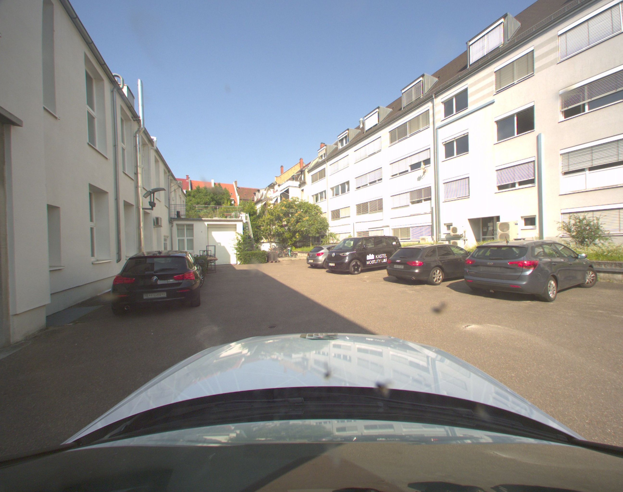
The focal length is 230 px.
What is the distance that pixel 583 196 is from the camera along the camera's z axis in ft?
37.8

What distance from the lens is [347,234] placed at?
2843 cm

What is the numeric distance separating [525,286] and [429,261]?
9.17 feet

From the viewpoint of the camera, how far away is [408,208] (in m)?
20.8

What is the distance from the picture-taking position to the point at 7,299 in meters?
3.58

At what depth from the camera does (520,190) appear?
44.9 ft

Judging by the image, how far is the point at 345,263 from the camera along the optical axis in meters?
11.3

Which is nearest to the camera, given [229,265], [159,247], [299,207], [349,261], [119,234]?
[119,234]

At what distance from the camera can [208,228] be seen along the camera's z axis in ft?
67.9

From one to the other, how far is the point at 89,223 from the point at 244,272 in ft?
23.7

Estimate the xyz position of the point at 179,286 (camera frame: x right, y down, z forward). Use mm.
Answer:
(-3092, 937, 5283)

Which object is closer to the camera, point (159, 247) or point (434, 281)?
point (434, 281)

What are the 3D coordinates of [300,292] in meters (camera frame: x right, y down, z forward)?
(-0.51, 1.51, 7.46)

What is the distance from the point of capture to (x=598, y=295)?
592 centimetres

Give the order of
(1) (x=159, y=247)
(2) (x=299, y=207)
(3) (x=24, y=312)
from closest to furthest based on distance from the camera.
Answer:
(3) (x=24, y=312) < (1) (x=159, y=247) < (2) (x=299, y=207)

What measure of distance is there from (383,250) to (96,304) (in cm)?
1155

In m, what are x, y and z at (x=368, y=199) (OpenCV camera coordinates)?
(5.62, -4.80, 24.88)

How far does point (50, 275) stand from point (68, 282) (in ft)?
6.86

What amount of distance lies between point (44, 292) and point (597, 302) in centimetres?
1144

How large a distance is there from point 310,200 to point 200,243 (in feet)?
65.2

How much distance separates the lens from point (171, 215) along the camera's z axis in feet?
68.0

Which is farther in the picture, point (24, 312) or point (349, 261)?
point (349, 261)

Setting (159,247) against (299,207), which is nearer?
(159,247)
